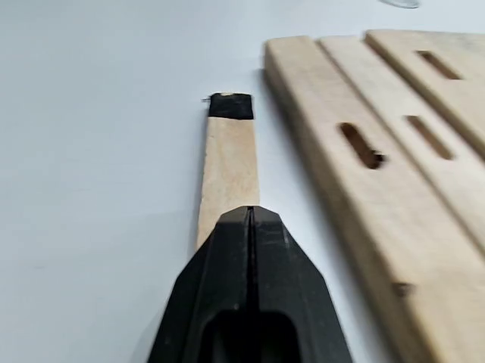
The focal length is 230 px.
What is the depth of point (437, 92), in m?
0.125
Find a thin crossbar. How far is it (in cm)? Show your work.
Pixel: (226, 162)
Opposite edges: (203, 170), (258, 173)
Size in pixels = √((258 − 203)² + (173 − 170)²) = 55 px
Physical size ≈ 2.6 cm
Depth = focal length × physical size / size in pixels = 230 × 2.6 / 55 = 10.9 cm
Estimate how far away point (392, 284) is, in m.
0.077
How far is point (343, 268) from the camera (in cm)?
9.4
